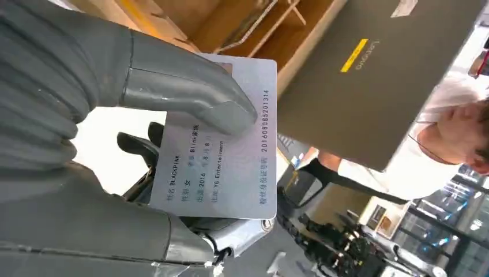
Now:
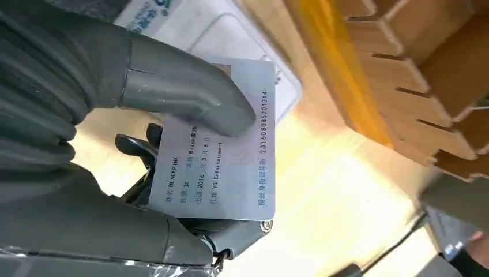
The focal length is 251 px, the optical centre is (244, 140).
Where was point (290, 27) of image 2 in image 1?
out of view
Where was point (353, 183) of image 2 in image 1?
hidden
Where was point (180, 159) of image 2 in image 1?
moved
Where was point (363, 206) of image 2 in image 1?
hidden
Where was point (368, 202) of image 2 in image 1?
hidden
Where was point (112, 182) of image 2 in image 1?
out of view
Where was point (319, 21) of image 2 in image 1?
out of view
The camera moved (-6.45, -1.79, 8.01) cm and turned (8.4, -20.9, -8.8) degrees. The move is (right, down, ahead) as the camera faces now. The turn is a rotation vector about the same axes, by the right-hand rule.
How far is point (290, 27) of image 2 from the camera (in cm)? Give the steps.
In image 1: out of view, so can't triangulate
Depth by eye ≈ 20.6 cm
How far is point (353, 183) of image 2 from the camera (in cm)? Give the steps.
In image 1: hidden, so can't triangulate
Depth by eye ≈ 31.6 cm
